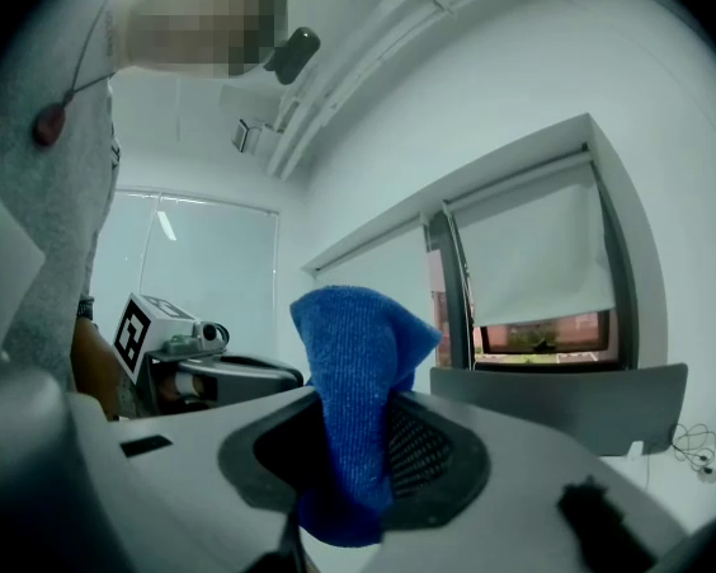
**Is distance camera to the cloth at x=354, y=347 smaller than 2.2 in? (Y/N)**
N

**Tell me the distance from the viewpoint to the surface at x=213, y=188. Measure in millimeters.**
1475 mm

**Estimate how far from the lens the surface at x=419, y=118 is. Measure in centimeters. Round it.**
83 cm

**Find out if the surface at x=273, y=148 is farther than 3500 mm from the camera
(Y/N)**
N

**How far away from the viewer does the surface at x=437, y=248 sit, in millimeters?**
986 mm

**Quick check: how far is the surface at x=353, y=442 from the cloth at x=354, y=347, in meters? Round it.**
0.05 m

